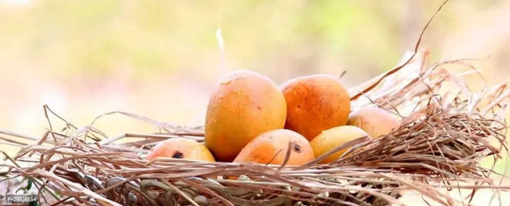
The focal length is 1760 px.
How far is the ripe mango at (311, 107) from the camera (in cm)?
174.0
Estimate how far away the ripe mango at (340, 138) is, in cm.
168.0
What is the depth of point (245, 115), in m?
1.708
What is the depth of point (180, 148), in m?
1.697
